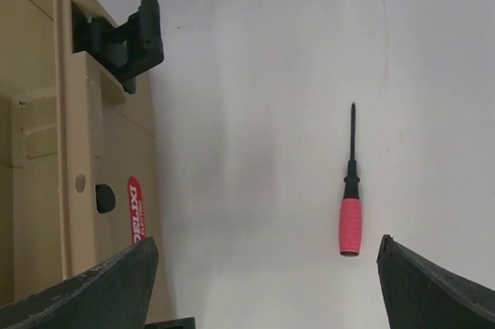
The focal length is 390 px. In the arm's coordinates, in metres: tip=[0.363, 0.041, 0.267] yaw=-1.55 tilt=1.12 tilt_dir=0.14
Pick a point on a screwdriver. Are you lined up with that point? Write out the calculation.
Screwdriver: pixel (351, 202)
Spot straight below the gripper: (325, 273)
Offset right in the picture: about 0.028 m
Offset up in the picture: about 0.067 m
Picture right, in the arm's axes = (cos(yaw), sin(yaw)) = (cos(-1.55), sin(-1.55)) = (0.021, -1.000)
Picture up, in the arm's axes = (-sin(yaw), cos(yaw)) = (1.000, 0.021)
Move = offset right * picture right + offset up * picture up = 0.028 * (0.021, -1.000) + 0.067 * (1.000, 0.021) = (0.068, -0.027) m
New position = tip + move = (0.363, 0.041) + (0.068, -0.027) = (0.431, 0.014) m
Length of the move = sqrt(0.068^2 + (-0.027)^2) = 0.073 m
Lined up (within 0.02 m)? 0.073 >= 0.02, so no
